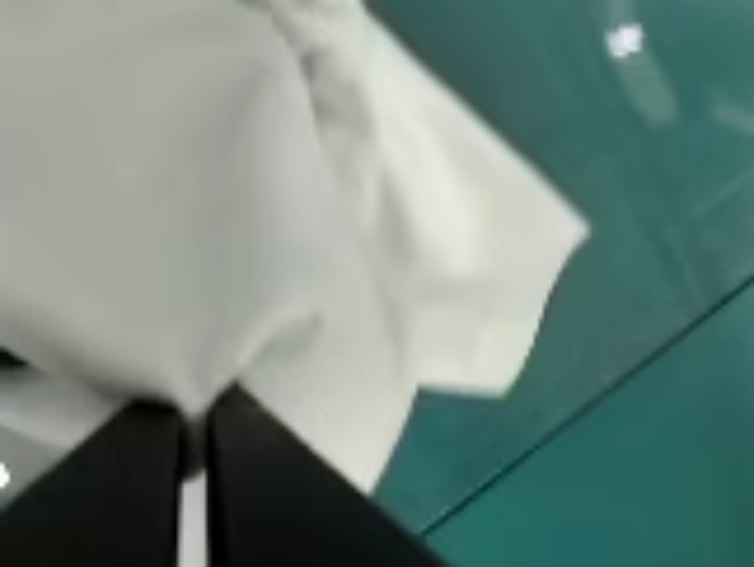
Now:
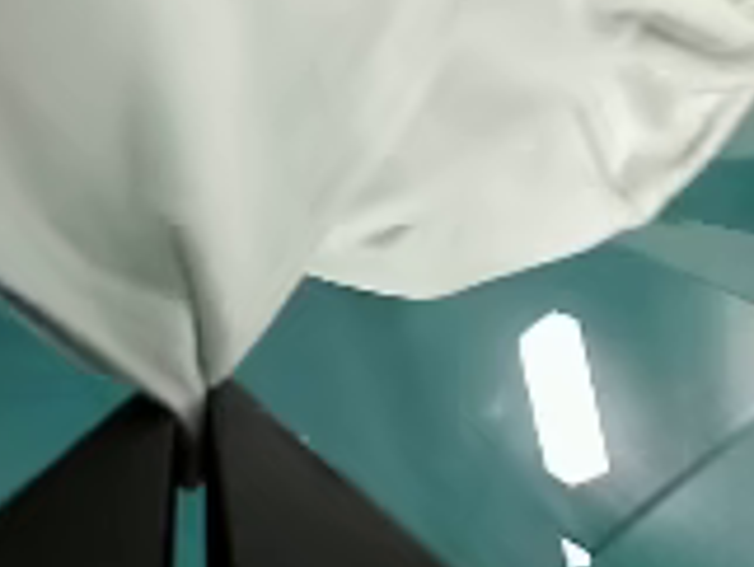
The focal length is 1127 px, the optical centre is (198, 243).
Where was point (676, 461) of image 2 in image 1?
out of view
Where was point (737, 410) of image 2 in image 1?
out of view
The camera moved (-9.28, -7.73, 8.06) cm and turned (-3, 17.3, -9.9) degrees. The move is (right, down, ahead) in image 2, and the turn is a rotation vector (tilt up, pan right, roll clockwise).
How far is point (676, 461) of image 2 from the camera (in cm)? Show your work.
In image 1: out of view, so can't triangulate
Estimated depth ≈ 40.9 cm
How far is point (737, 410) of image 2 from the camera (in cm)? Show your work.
In image 1: out of view, so can't triangulate
Estimated depth ≈ 42.2 cm
